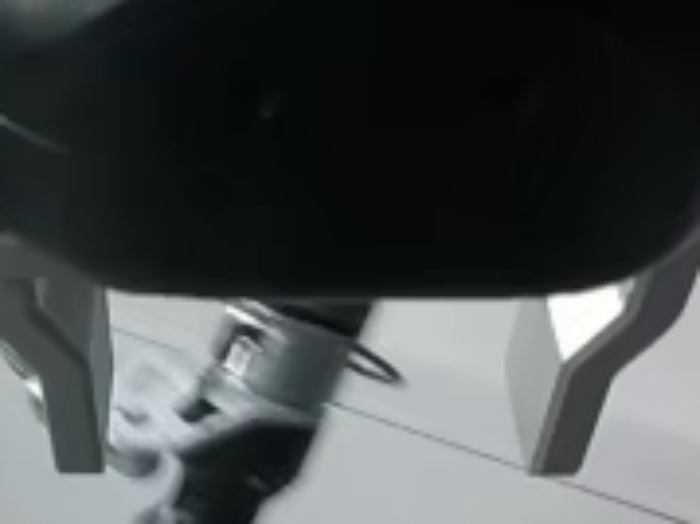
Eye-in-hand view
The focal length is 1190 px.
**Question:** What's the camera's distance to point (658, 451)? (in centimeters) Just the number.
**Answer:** 144

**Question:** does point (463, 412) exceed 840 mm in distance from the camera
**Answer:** Yes.

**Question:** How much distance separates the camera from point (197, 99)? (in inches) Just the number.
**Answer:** 3

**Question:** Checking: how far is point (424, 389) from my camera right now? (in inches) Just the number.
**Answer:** 59

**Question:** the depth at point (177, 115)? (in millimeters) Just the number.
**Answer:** 84

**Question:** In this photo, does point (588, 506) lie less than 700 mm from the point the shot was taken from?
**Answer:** No.

